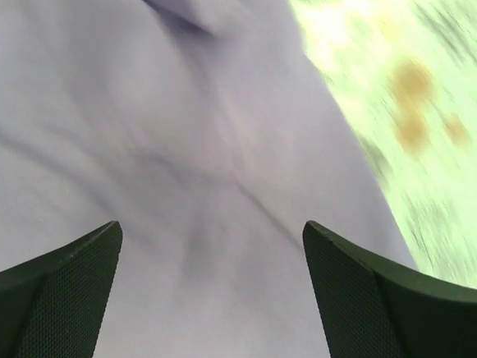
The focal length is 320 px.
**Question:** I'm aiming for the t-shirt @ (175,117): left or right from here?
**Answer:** Left.

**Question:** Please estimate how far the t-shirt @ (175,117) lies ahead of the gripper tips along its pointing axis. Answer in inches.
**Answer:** 5.0 inches.

